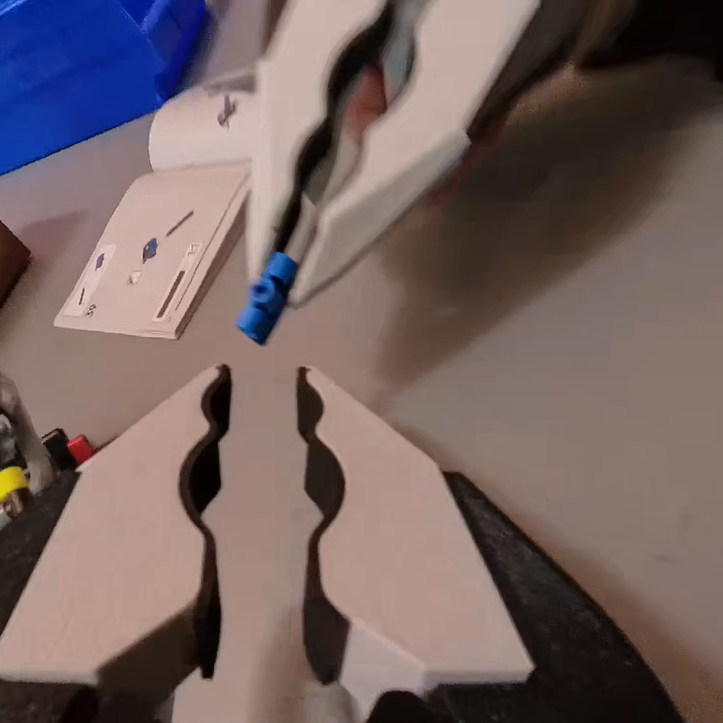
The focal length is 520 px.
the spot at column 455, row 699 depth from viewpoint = 0.060 meters
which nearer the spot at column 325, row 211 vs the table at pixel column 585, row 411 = the spot at column 325, row 211
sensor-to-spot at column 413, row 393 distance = 0.200 meters
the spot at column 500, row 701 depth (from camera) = 0.060 meters
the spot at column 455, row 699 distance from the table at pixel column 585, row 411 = 0.135 meters
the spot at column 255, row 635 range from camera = 0.155 meters
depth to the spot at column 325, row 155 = 0.167 meters
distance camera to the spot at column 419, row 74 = 0.158 meters
